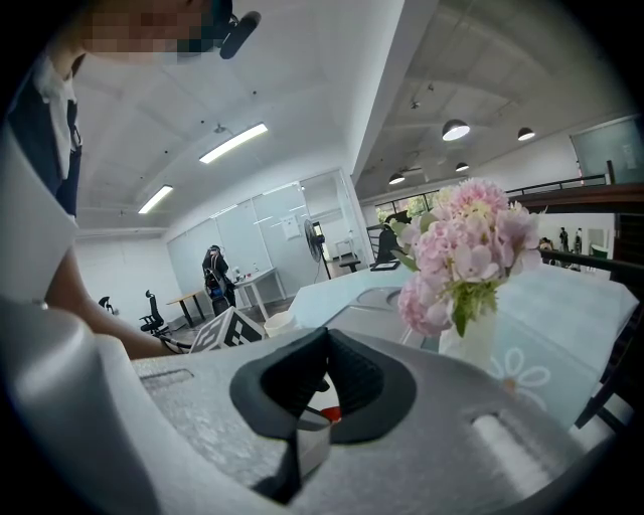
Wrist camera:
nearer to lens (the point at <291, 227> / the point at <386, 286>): The point at <386, 286>.
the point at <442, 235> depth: 0.08 m.
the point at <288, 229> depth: 3.15 m.
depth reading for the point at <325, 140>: 2.83 m.
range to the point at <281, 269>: 3.25 m.
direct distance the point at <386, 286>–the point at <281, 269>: 2.88 m.
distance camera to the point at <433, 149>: 4.17 m.
